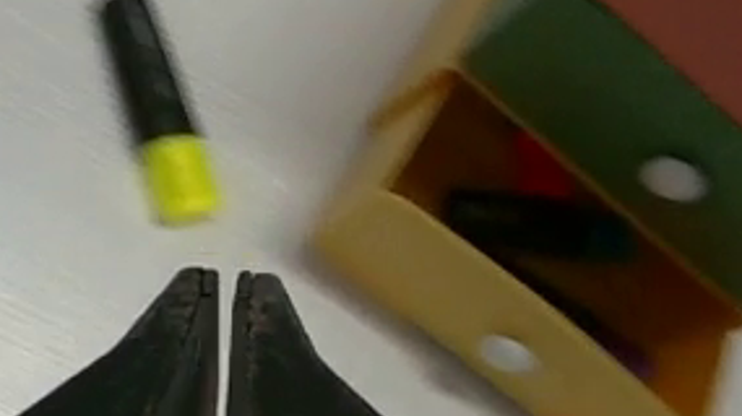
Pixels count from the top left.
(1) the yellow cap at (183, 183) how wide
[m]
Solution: 0.028m
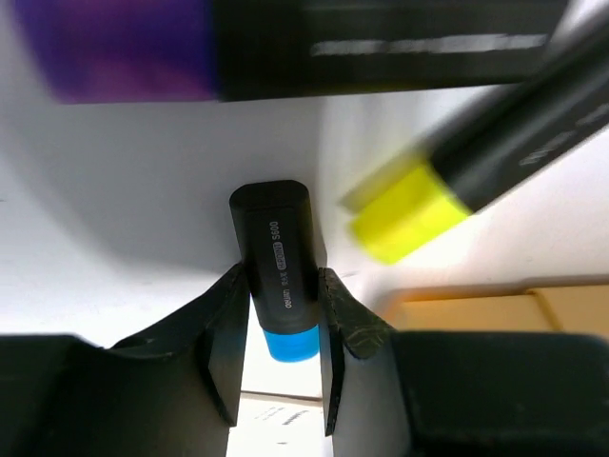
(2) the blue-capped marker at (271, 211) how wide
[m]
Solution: 0.024m
